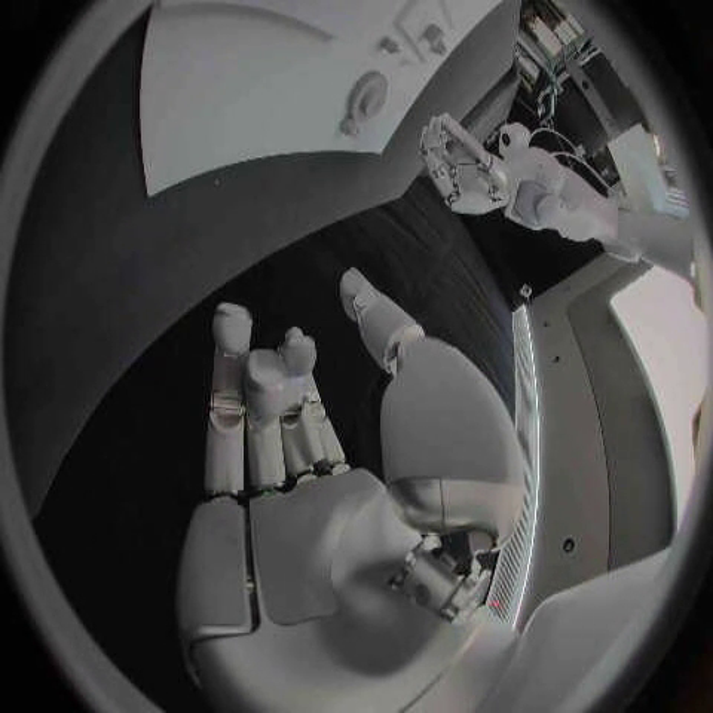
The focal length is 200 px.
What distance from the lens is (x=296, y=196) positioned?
267 millimetres

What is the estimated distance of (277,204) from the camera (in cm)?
24.5

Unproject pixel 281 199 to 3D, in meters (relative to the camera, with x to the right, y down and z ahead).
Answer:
(-0.100, -0.180, 0.245)

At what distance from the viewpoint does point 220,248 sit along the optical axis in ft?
0.701

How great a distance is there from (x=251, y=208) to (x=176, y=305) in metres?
0.143

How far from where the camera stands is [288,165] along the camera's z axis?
203mm

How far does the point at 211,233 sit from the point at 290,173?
119 mm

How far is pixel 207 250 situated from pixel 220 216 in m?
0.041

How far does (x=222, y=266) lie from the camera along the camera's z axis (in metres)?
0.241

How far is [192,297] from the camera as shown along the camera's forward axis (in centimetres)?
22.5

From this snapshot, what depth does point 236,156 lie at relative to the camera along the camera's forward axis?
0.433ft

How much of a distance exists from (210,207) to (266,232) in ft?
0.407

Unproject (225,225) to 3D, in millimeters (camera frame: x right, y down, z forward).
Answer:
(-150, -125, 192)

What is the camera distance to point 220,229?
19.1cm

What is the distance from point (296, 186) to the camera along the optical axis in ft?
0.810

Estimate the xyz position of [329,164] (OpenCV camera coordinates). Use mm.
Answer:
(-35, -242, 260)

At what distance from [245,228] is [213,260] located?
2.21 inches

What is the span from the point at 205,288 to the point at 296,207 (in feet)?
0.576
